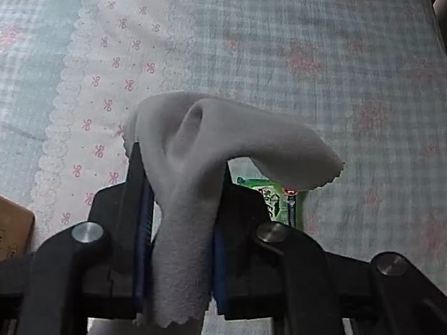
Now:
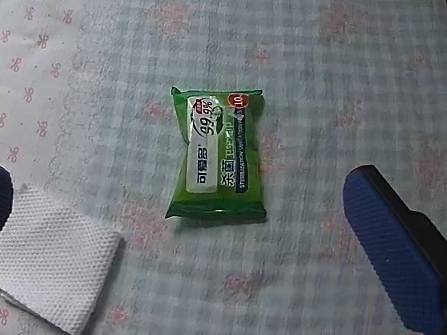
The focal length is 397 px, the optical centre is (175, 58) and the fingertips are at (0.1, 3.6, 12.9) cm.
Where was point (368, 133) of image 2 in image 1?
[388, 210]
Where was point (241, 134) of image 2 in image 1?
[293, 216]
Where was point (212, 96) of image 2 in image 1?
[270, 185]
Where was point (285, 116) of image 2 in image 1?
[324, 198]
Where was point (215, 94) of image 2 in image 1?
[272, 184]
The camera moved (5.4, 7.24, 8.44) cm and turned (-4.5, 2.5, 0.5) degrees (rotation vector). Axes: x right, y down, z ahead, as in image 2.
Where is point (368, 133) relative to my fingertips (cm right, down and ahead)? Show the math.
Match in image 1: (388, 210)
Lens distortion: too large to triangulate
Estimated depth ~ 31.8 cm
Right of the camera ~ 17.2 cm
Down from the camera ~ 6.7 cm
From the fingertips = (right, down, depth) - fingertips = (17.2, 6.7, 31.8) - (0.1, 3.6, 12.9) = (17.1, 3.1, 18.9) cm
Is that point where the fingertips would close? no
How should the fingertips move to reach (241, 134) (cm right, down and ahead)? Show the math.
Match in image 1: (293, 216)
Lens distortion: too large to triangulate
Estimated depth ~ 30.7 cm
Right of the camera ~ 5.3 cm
Down from the camera ~ 6.1 cm
From the fingertips = (right, down, depth) - fingertips = (5.3, 6.1, 30.7) - (0.1, 3.6, 12.9) = (5.2, 2.5, 17.8) cm
Is that point where the fingertips would close? no
